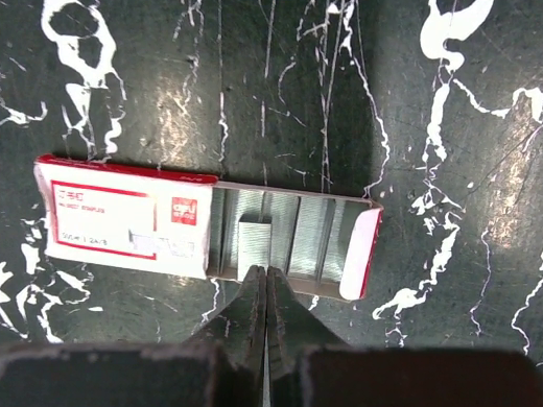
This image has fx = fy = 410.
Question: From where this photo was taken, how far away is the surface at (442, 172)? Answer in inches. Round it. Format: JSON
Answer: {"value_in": 6}

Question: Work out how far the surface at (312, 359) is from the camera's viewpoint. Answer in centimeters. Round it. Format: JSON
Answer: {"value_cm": 3}

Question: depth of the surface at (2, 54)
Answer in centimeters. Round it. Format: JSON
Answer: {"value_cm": 15}

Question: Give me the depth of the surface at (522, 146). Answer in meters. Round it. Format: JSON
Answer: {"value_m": 0.14}

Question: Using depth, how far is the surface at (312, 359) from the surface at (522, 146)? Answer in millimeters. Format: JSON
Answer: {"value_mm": 144}

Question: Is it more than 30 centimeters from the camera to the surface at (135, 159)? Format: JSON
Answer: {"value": false}

